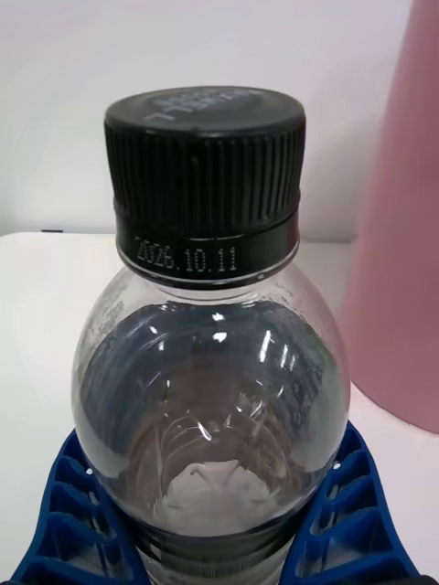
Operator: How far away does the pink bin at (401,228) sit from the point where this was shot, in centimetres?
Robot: 18.4 cm
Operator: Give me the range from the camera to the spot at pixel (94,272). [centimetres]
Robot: 37.1 cm
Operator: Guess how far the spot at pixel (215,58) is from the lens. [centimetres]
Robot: 31.2 cm
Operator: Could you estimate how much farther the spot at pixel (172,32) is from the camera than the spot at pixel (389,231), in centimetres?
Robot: 11.0 cm
